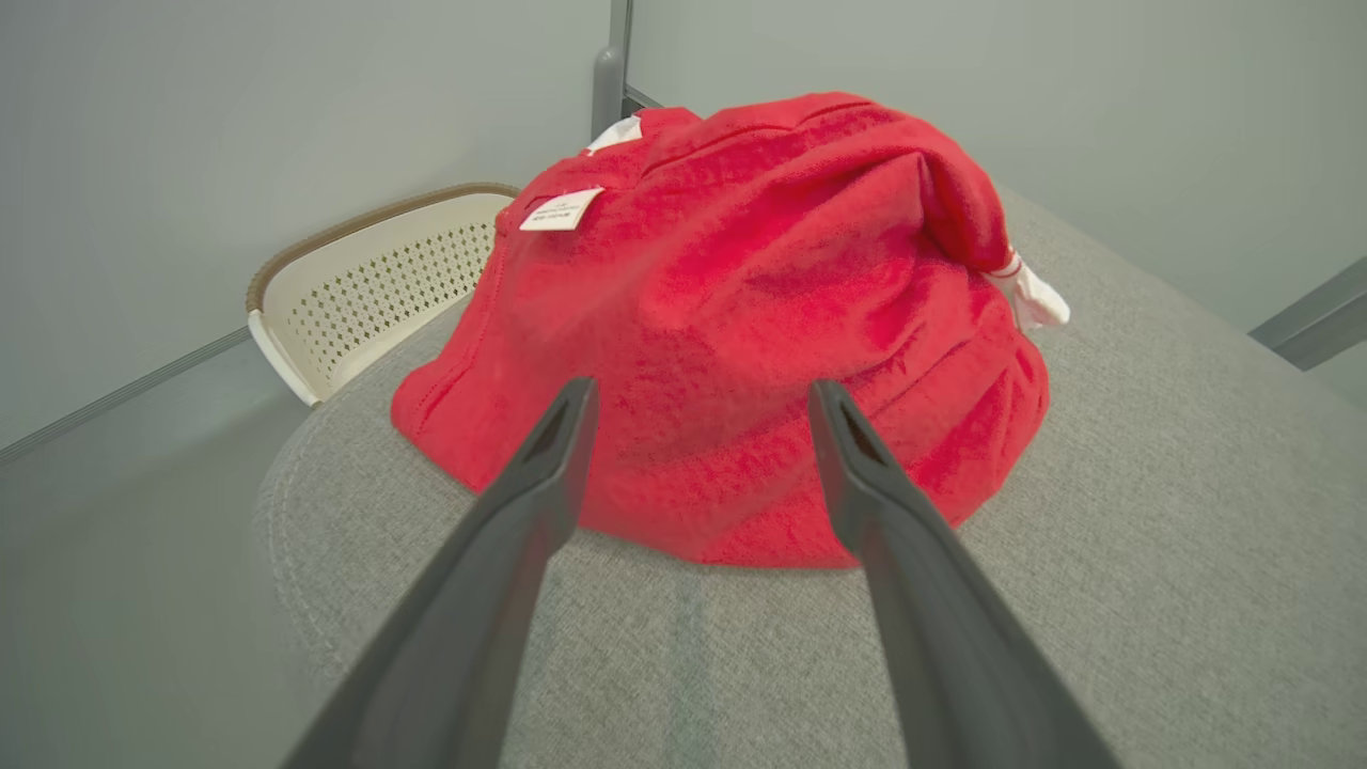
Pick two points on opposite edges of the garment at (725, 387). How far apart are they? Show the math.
True span ≈ 16.5 cm
Endpoints: (670, 552), (824, 94)
Span in the image = √((824 - 670)² + (552 - 94)²) = 483 px
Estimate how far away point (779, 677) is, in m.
0.172
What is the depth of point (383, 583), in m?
0.177
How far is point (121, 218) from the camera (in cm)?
35.8
